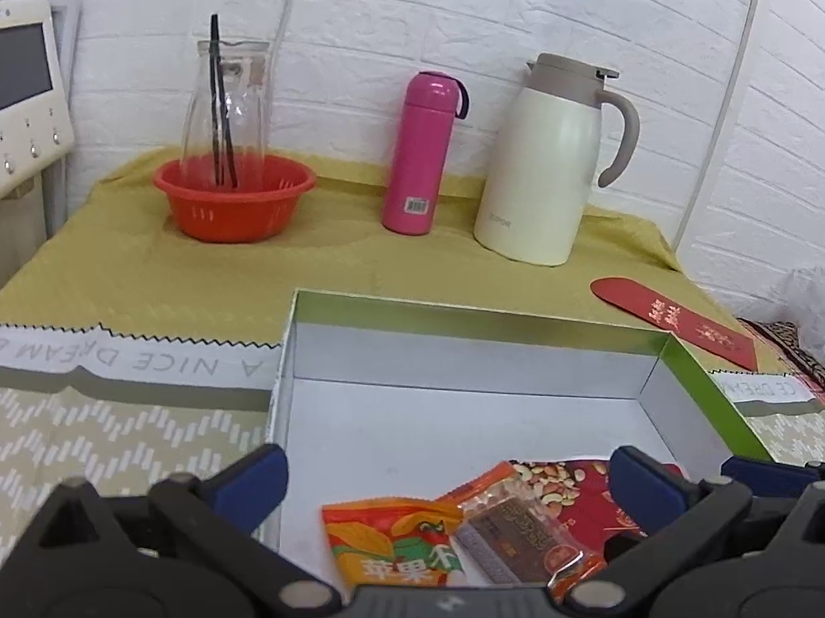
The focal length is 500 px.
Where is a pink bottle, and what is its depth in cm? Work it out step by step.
Pixel: (423, 152)
Endpoints: (394, 147), (446, 158)
Apparent span = √((446 − 394)² + (158 − 147)²) = 53 px
Real span ≈ 6.2 cm
Distance = focal length × real span ÷ apparent span = 500 × 6.2 ÷ 53 = 58.5 cm
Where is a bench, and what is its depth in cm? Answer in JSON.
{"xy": [105, 285], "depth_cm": 35.3}
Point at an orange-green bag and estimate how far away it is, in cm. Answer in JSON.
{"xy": [393, 553], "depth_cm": 21.3}
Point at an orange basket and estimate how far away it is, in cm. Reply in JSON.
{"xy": [235, 198], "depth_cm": 42.2}
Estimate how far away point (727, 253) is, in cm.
81.9
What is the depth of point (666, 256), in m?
0.72
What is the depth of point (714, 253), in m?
0.81
